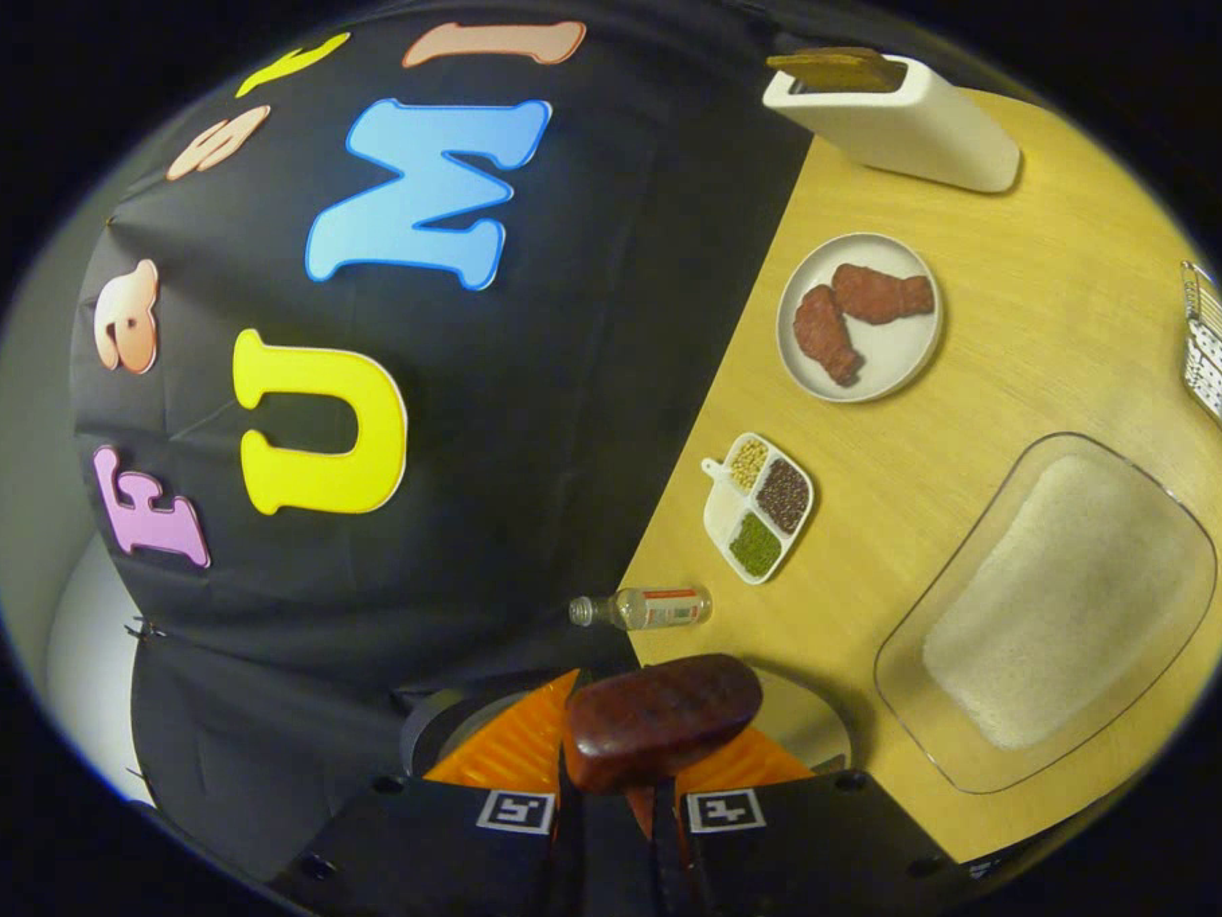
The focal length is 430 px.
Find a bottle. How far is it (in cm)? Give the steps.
Position in the image: (643, 608)
Opposite edges: (567, 611), (709, 608)
Apparent size = √((709 - 567)² + (611 - 608)²) = 142 px
Real size ≈ 20.6 cm
Distance from the camera = focal length · real size / apparent size = 430 · 20.6 / 142 = 62.4 cm
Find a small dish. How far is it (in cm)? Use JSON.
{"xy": [758, 506], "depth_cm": 51.2}
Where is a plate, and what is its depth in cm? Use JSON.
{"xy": [858, 316], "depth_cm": 35.6}
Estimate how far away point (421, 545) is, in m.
0.757
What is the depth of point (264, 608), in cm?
73.4
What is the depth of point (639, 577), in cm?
84.7
